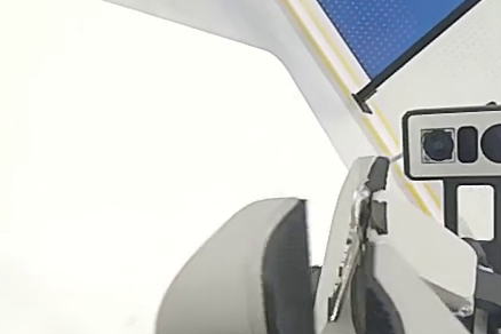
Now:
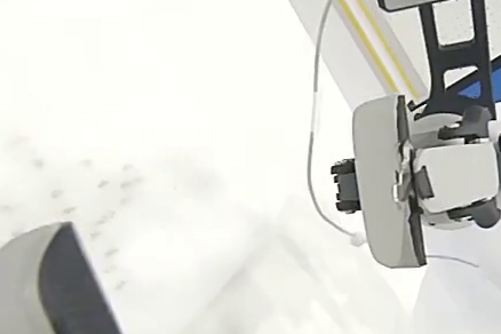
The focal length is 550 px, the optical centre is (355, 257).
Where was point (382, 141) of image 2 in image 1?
moved
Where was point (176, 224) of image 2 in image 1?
out of view
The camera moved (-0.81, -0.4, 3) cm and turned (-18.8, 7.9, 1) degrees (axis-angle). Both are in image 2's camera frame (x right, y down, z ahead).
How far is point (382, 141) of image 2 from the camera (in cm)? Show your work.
Match in image 1: it moved, so can't triangulate
Depth ≈ 18.1 cm
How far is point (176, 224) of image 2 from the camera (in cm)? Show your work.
Match in image 1: out of view, so can't triangulate
Depth ≈ 34.4 cm
